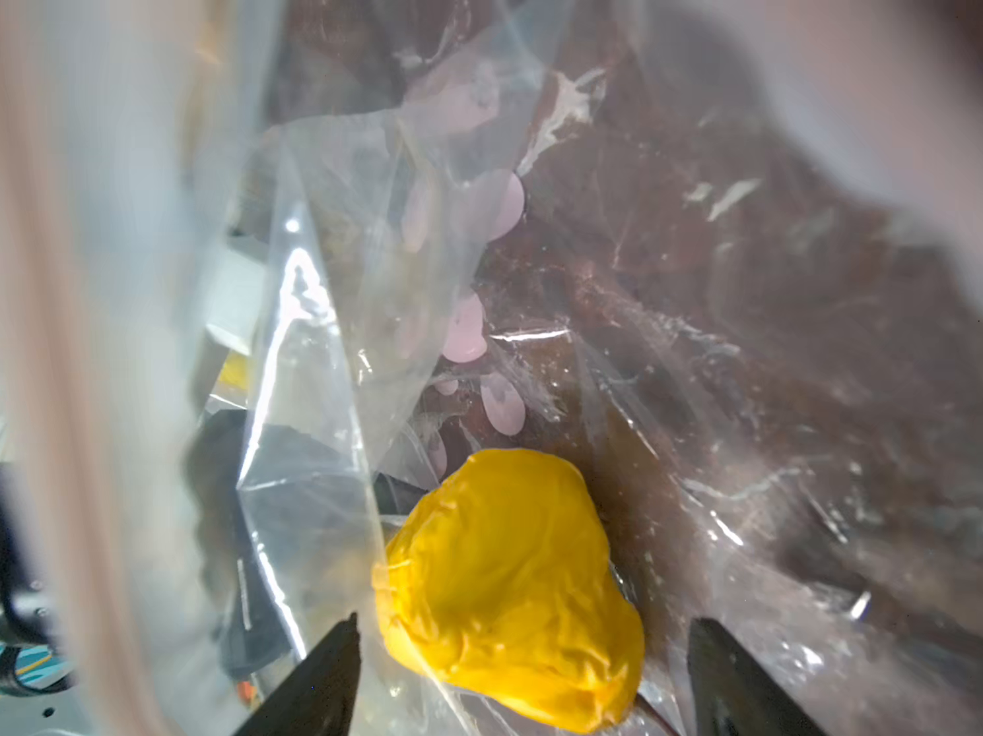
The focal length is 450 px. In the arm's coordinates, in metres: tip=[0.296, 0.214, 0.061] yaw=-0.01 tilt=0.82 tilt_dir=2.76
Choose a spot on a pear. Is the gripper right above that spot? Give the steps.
Pear: at (508, 582)
Where the gripper would land: (652, 546)
Gap right in the image ≈ -0.019 m
Gap up in the image ≈ -0.001 m
Image right, in the arm's axes = (cos(yaw), sin(yaw)) = (cos(-0.01), sin(-0.01)) = (1.000, -0.010)
Image up, in the arm's axes = (-sin(yaw), cos(yaw)) = (0.010, 1.000)
Move = gap right × image right + gap up × image up = -0.019 × (1.000, -0.010) + (-0.001) × (0.010, 1.000) = (-0.019, -0.001) m
Goal = tip + move = (0.296, 0.214) + (-0.019, -0.001) = (0.277, 0.213) m
Length of the move = √((-0.019)² + (-0.001)²) = 0.019 m
Lined up (within 0.02 m)? 0.019 < 0.02, so yes
